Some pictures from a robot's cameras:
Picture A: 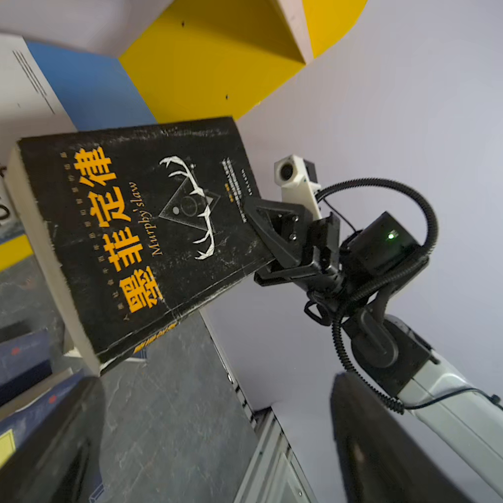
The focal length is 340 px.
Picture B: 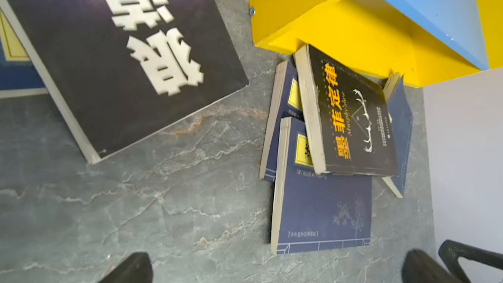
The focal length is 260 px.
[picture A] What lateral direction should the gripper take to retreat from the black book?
right

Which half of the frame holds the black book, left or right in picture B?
right

